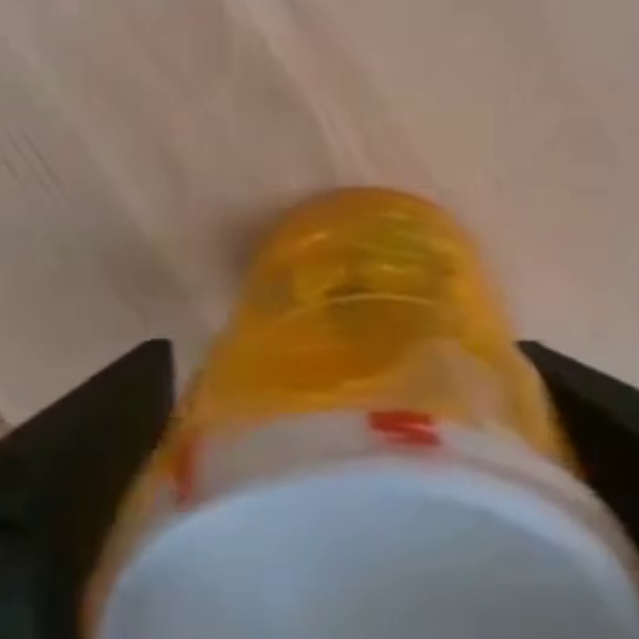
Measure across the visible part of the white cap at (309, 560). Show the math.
Physical size ≈ 3.6 cm
Opposite edges: (127, 560), (625, 560)
Size in pixels = 625 - 127 = 498 px
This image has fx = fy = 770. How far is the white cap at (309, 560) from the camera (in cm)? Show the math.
Depth = focal length * physical size / size in pixels = 770 * 3.6 / 498 = 5.6 cm
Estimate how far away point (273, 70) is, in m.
0.109
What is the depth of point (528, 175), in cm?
11.1
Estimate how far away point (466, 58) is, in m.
0.106
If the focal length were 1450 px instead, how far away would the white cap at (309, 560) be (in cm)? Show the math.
Depth = focal length * physical size / size in pixels = 1450 * 3.6 / 498 = 10.5 cm
